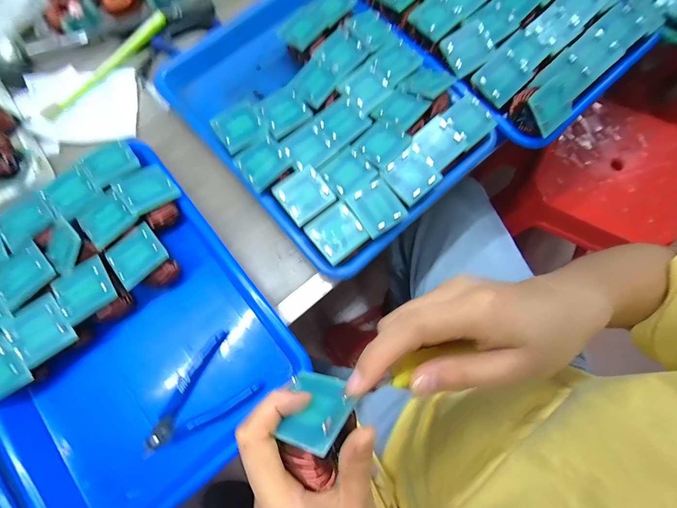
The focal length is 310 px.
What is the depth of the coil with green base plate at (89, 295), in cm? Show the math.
Edge pixels: (59, 306), (108, 274)
Actual size ≈ 5.7 cm
Size in the image = √((108 - 59)² + (306 - 274)²) = 59 px
Depth = focal length × actual size / size in the image = 310 × 5.7 / 59 = 29.9 cm
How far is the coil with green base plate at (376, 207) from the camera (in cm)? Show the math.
Edge pixels: (361, 185), (392, 227)
Actual size ≈ 5.0 cm
Size in the image = √((392 - 361)² + (227 - 185)²) = 52 px
Depth = focal length × actual size / size in the image = 310 × 5.0 / 52 = 29.8 cm
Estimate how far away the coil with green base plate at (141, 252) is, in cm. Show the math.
Edge pixels: (115, 275), (159, 240)
Actual size ≈ 5.6 cm
Size in the image = √((159 - 115)² + (275 - 240)²) = 56 px
Depth = focal length × actual size / size in the image = 310 × 5.6 / 56 = 31.0 cm
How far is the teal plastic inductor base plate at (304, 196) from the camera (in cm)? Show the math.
Edge pixels: (284, 209), (323, 179)
Actual size ≈ 4.8 cm
Size in the image = √((323 - 284)² + (209 - 179)²) = 49 px
Depth = focal length × actual size / size in the image = 310 × 4.8 / 49 = 30.4 cm
